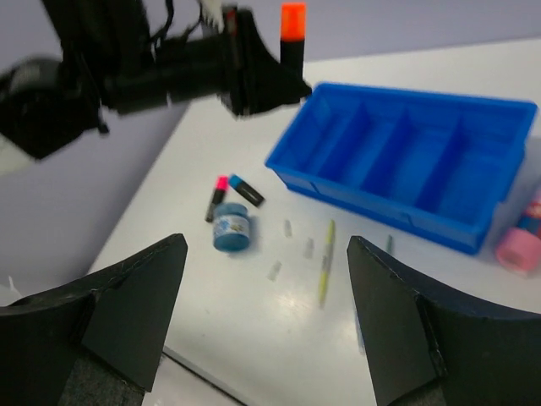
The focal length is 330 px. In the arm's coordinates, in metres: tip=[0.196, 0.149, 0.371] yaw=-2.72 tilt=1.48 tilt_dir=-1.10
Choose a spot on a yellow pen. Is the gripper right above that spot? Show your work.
Yellow pen: pixel (330, 245)
Spot straight below the gripper: (407, 359)
Gap right in the picture ≈ -0.086 m
Gap up in the picture ≈ 0.173 m
Picture right, in the arm's axes = (cos(yaw), sin(yaw)) = (cos(-2.72), sin(-2.72)) = (-0.912, -0.409)
Picture up, in the arm's axes = (-sin(yaw), cos(yaw)) = (0.409, -0.912)
Move = gap right * picture right + gap up * picture up = -0.086 * (-0.912, -0.409) + 0.173 * (0.409, -0.912) = (0.149, -0.123) m
Goal = tip + move = (0.196, 0.149) + (0.149, -0.123) = (0.345, 0.026) m
Distance to move = sqrt(0.149^2 + (-0.123)^2) = 0.193 m
Lined up (within 0.02 m)? 0.193 >= 0.02, so no
